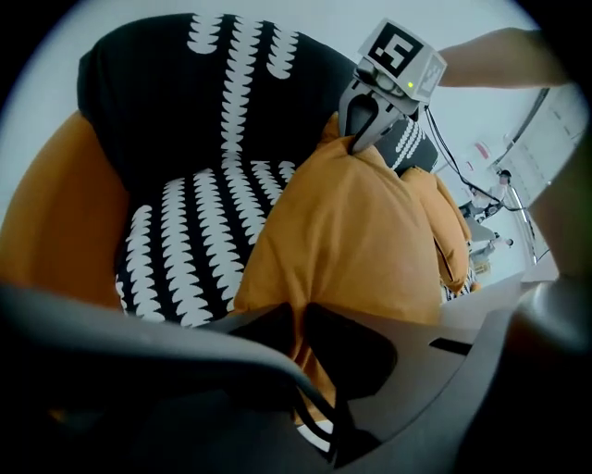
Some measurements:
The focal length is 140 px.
What depth would a depth sensor at the camera report for pixel (348, 118)?
Answer: 179 millimeters
From pixel (220, 129), how far is pixel (348, 118)?
Answer: 223 millimeters
Can you tell how far pixel (292, 195) is from the camera?
Answer: 151 millimeters
Next: depth of pixel (220, 129) minus depth of pixel (177, 271).
Answer: 37 millimeters
Tell me the distance between the camera and pixel (175, 232).
Answer: 190 millimeters
